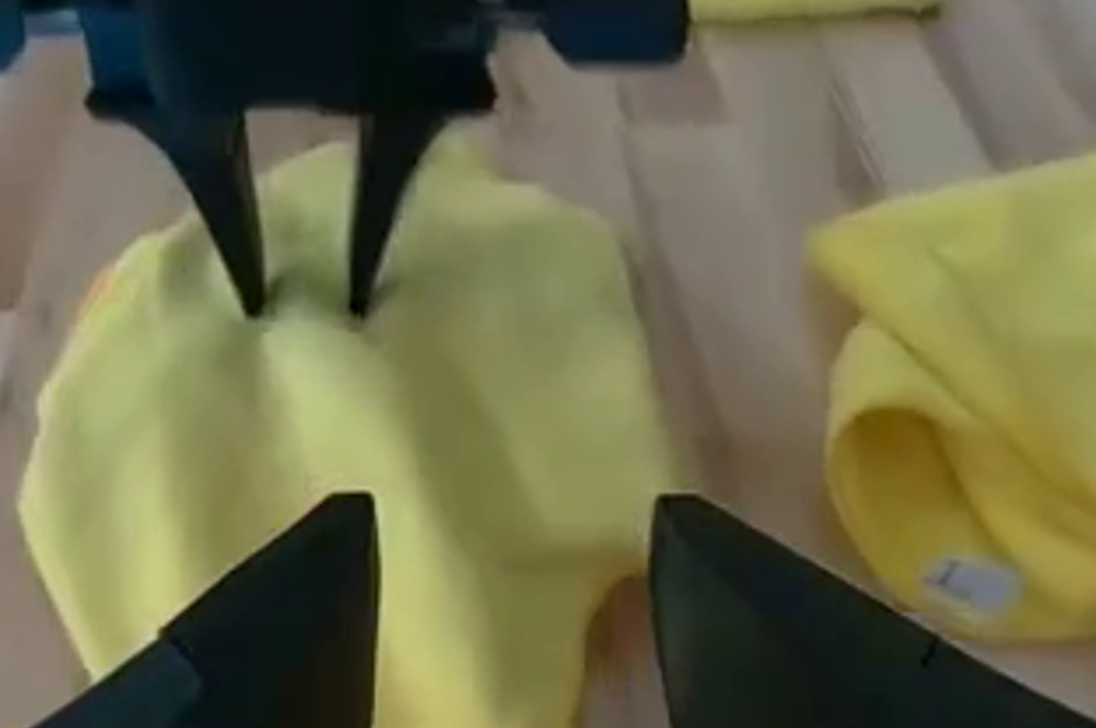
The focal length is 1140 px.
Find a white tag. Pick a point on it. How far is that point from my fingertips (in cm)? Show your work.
Where the fingertips would meet: pixel (530, 555), depth ~ 11.0 cm
White tag: pixel (982, 586), depth ~ 29.5 cm
Ahead = object depth - fingertip depth = 29.5 - 11.0 = 18.5 cm
Right of the fingertips ~ 13.6 cm
Down from the fingertips ~ 4.1 cm
Distance = sqrt(ahead**2 + right**2 + down**2) = sqrt(18.5**2 + 13.6**2 + 4.1**2) = 23.3 cm
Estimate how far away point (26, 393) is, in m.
0.375
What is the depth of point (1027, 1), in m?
0.484
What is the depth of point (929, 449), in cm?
31.5
